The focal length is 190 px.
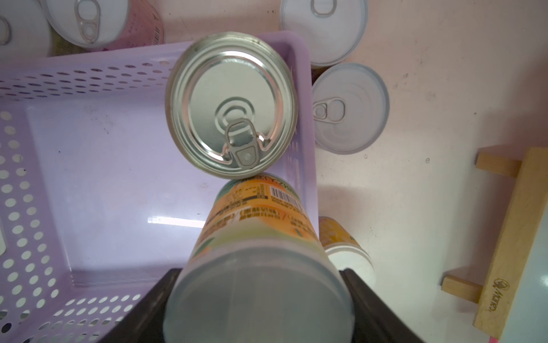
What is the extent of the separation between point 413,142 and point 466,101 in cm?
7.4

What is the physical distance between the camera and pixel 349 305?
0.223 feet

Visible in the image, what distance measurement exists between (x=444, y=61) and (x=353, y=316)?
292 millimetres

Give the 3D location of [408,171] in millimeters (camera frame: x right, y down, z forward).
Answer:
(182, 0, 243)

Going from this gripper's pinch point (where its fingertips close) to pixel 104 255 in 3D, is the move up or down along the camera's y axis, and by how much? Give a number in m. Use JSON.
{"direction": "down", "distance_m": 0.057}

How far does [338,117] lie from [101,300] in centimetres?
34.8

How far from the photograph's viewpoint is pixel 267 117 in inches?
4.88

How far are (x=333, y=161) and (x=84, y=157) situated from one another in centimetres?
31.5

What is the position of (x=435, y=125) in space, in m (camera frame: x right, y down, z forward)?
(0.210, -0.052, 0.235)

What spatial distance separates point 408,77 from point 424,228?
0.18 m

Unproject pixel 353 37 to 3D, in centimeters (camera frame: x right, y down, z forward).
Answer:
(7.7, -10.8, 16.7)

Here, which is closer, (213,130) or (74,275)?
(213,130)

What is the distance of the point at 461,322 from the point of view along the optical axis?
27.6 cm

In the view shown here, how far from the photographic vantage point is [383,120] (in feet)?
0.58

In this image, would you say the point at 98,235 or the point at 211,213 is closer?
the point at 211,213

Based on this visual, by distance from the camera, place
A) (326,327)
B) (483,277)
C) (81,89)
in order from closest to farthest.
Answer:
(326,327)
(81,89)
(483,277)

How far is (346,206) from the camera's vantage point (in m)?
0.25

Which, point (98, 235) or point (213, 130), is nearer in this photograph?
point (213, 130)

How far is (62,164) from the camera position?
0.24 meters

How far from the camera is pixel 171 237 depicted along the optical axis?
0.26 metres

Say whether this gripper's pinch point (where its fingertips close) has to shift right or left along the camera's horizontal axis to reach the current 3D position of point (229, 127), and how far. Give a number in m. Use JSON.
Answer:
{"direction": "left", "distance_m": 0.023}

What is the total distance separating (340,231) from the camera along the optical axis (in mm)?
214

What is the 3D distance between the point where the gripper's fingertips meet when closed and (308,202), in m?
0.08

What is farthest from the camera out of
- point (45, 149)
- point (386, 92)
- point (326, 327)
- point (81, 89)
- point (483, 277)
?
point (483, 277)

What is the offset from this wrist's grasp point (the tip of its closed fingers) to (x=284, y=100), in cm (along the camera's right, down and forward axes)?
(1.1, -9.2, 2.6)

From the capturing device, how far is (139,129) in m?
0.24

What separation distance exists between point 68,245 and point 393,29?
1.587 ft
